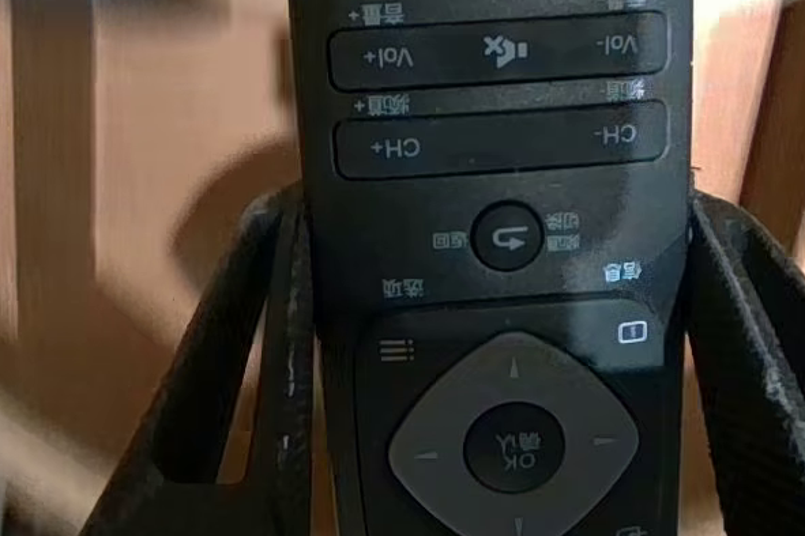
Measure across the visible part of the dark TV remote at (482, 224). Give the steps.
Real span ≈ 3.6 cm
Opposite edges: (312, 224), (687, 224)
Span in the image = 687 - 312 = 375 px
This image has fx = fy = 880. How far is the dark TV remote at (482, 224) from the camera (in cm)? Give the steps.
Distance from the camera = focal length × real span / span in the image = 880 × 3.6 / 375 = 8.4 cm
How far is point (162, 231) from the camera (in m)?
0.35
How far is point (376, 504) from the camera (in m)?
0.09
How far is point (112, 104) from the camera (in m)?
0.34
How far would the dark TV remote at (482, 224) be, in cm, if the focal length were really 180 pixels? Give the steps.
Distance from the camera = focal length × real span / span in the image = 180 × 3.6 / 375 = 1.7 cm
